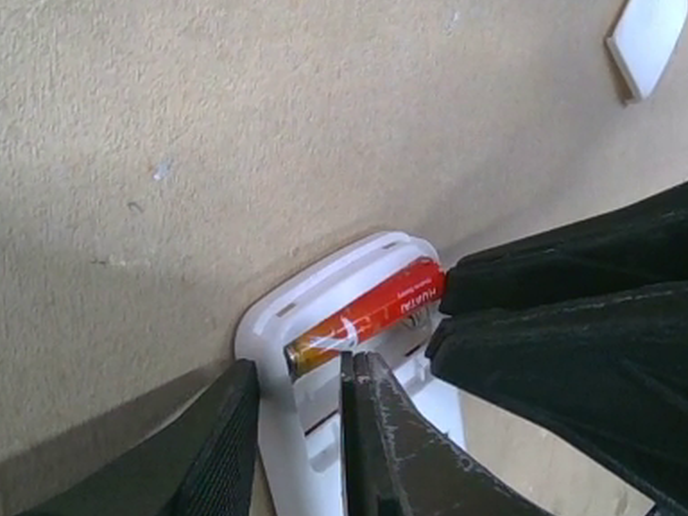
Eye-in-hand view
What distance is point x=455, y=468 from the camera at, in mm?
90 millimeters

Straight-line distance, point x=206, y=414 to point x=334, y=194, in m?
0.073 meters

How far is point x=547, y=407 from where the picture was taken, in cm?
15.6 centimeters

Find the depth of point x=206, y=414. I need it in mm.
108 millimeters

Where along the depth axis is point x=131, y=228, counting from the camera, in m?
0.134 meters

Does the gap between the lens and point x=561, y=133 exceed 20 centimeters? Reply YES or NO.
YES

